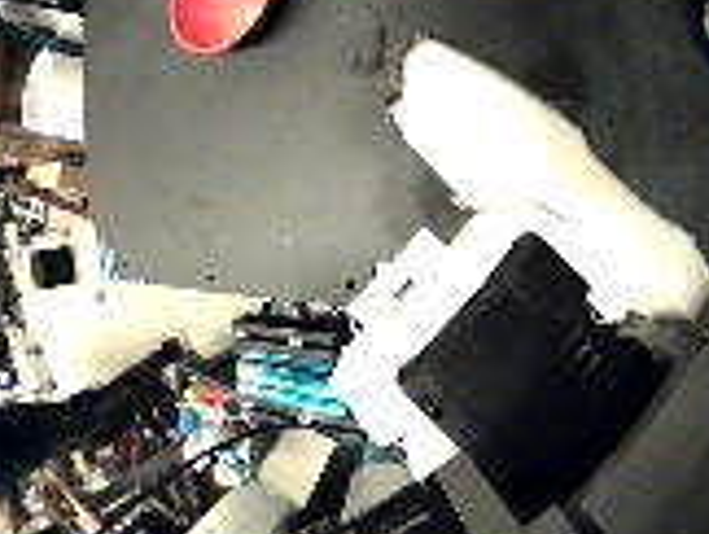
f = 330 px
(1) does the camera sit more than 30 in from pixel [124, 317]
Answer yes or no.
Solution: Yes.
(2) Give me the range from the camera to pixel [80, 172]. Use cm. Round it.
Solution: I'd say 132 cm.
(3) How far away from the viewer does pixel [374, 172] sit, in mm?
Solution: Somewhere near 331 mm.
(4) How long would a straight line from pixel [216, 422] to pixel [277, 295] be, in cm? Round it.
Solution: roughly 125 cm
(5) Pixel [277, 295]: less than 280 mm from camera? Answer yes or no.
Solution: No.
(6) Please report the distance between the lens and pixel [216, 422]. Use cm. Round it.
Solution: Pixel [216, 422] sits about 136 cm away.
